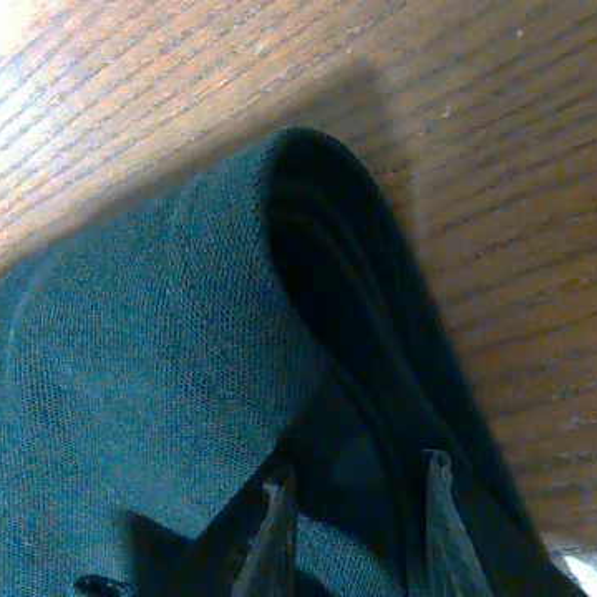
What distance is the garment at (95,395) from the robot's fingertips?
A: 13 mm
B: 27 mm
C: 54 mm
C
